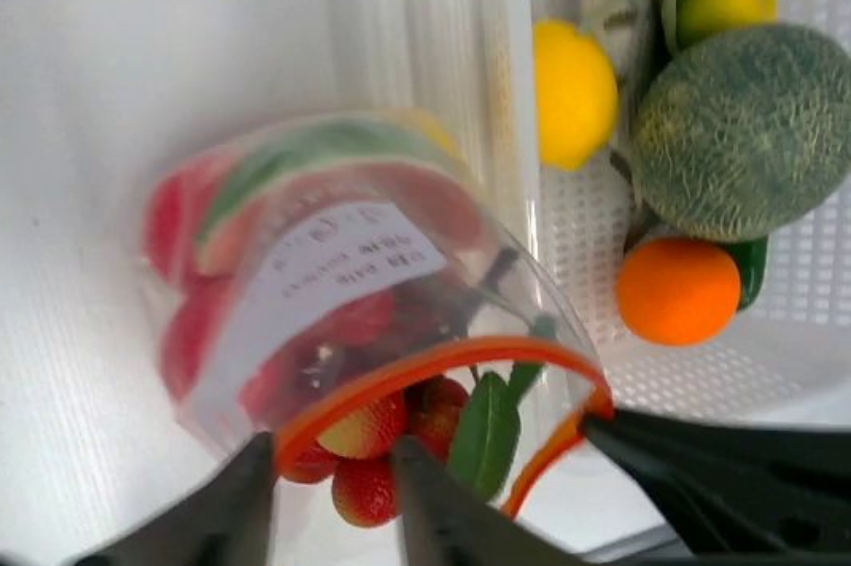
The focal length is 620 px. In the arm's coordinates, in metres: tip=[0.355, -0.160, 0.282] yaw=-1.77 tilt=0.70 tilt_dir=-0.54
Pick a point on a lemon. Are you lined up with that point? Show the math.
Lemon: at (576, 83)
Going straight down, the gripper lands at: (230, 309)
Offset right in the image ≈ 0.195 m
Offset up in the image ≈ 0.138 m
Image right, in the arm's axes = (cos(yaw), sin(yaw)) = (cos(-1.77), sin(-1.77)) = (-0.198, -0.980)
Image up, in the arm's axes = (-sin(yaw), cos(yaw)) = (0.980, -0.198)
Move = offset right × image right + offset up × image up = 0.195 × (-0.198, -0.980) + 0.138 × (0.980, -0.198) = (0.097, -0.218) m
Goal = tip + move = (0.355, -0.160) + (0.097, -0.218) = (0.452, -0.378) m
Distance to move = √(0.097² + (-0.218)²) = 0.239 m
Lined up (within 0.02 m)? 0.239 ≥ 0.02, so no
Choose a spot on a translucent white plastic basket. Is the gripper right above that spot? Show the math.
Translucent white plastic basket: at (784, 352)
Going straight down, the gripper lands at: (230, 309)
Offset right in the image ≈ 0.395 m
Offset up in the image ≈ -0.029 m
Image right, in the arm's axes = (cos(yaw), sin(yaw)) = (cos(-1.77), sin(-1.77)) = (-0.198, -0.980)
Image up, in the arm's axes = (-sin(yaw), cos(yaw)) = (0.980, -0.198)
Move = offset right × image right + offset up × image up = 0.395 × (-0.198, -0.980) + (-0.029) × (0.980, -0.198) = (-0.107, -0.381) m
Goal = tip + move = (0.355, -0.160) + (-0.107, -0.381) = (0.248, -0.541) m
Distance to move = √((-0.107)² + (-0.381)²) = 0.396 m
Lined up (within 0.02 m)? 0.396 ≥ 0.02, so no
